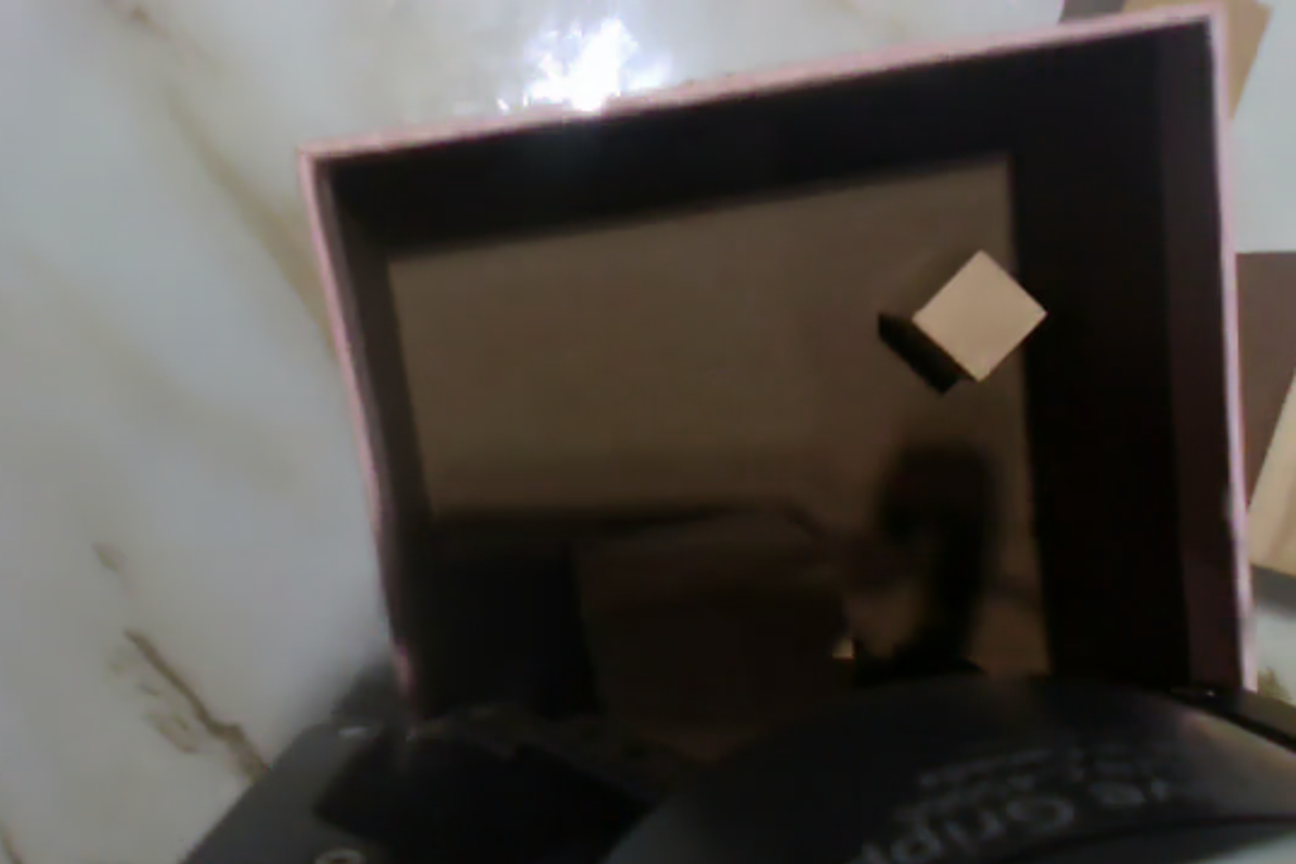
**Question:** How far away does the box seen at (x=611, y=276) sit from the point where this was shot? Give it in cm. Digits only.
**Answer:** 24.9

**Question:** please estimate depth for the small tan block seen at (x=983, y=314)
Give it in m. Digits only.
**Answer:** 0.226

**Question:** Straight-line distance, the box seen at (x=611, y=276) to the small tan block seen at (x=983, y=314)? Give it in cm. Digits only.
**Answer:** 7.9

